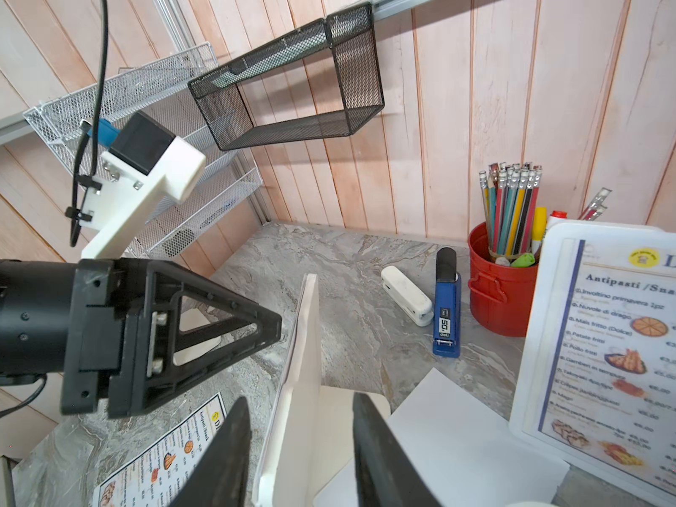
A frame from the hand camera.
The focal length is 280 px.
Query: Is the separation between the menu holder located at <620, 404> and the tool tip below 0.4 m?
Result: Yep
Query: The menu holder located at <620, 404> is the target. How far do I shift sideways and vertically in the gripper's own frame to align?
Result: 0.260 m right, 0.122 m down
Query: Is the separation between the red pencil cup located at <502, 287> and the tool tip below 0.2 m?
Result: Nope
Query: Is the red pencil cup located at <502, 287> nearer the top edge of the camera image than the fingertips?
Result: Yep
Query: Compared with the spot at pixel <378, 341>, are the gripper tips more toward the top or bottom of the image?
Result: Bottom
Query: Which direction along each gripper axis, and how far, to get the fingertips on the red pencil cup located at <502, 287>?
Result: 0.235 m right, 0.101 m down, 0.224 m forward
